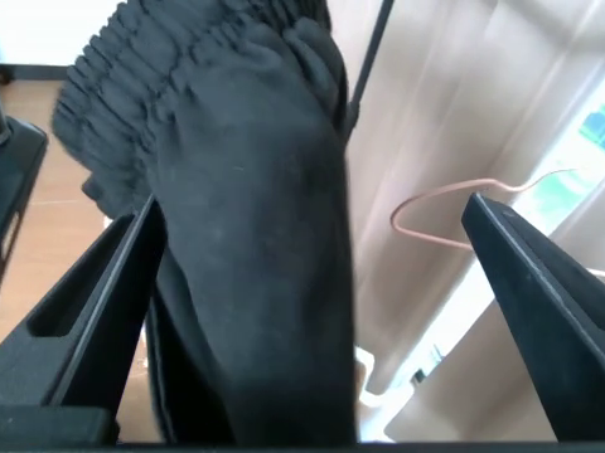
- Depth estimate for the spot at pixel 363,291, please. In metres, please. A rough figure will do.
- 1.27 metres
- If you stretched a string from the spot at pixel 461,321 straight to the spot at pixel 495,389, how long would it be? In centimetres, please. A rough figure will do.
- 16 centimetres
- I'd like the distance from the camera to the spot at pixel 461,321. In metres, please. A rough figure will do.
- 0.87 metres
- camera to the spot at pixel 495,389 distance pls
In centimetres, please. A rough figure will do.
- 88 centimetres
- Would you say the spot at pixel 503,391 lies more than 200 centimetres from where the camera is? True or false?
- false
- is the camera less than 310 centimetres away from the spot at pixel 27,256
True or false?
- true
